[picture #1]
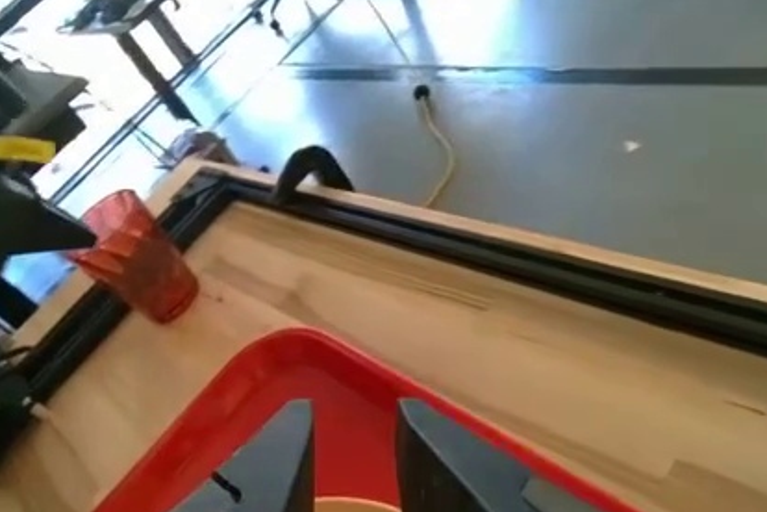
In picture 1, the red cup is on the left.
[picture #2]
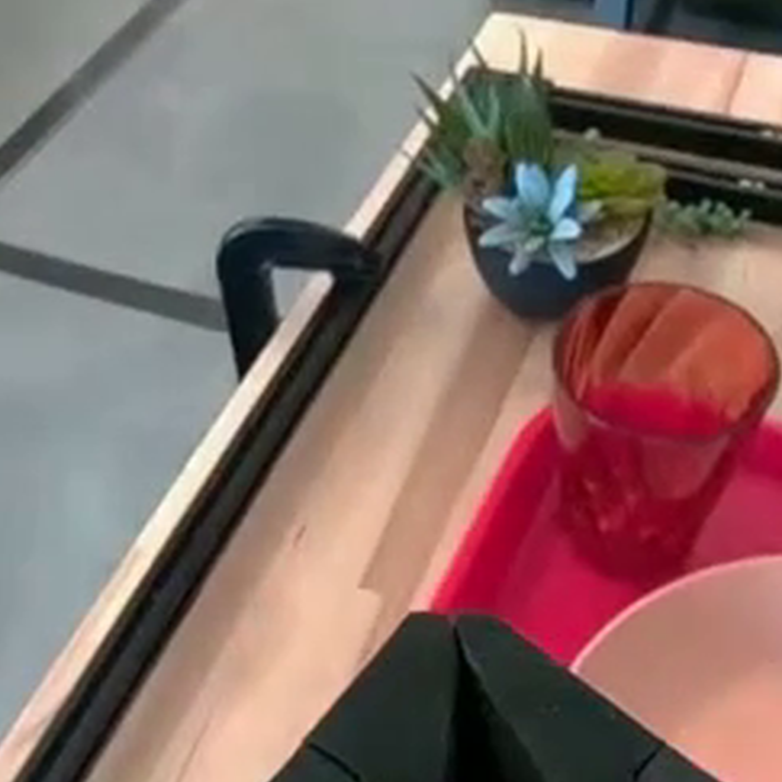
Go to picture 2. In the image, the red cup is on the right.
